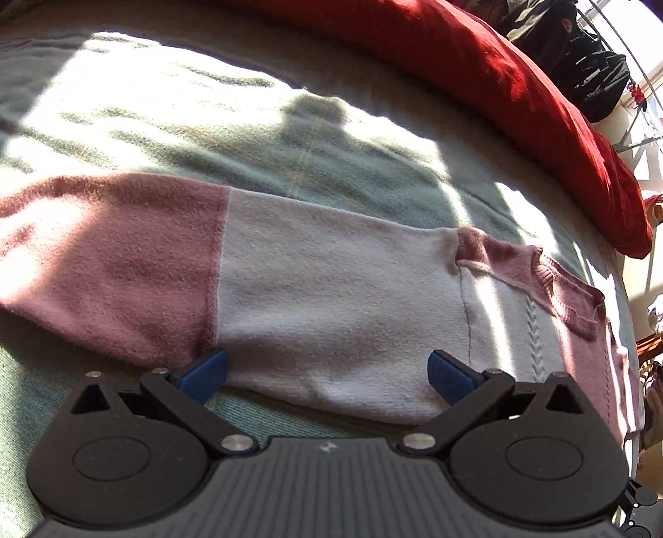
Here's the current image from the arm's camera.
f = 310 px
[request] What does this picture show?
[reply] A pink and pale grey knitted garment lies on a green bed cover in patches of sunlight, with something red behind it and a dark gripper in front.
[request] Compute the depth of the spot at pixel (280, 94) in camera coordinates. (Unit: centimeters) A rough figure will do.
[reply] ~27 centimeters
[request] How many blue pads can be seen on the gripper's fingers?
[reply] There are two blue pads.
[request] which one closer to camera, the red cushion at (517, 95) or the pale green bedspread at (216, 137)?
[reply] The pale green bedspread
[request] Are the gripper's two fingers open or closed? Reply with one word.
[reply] Open
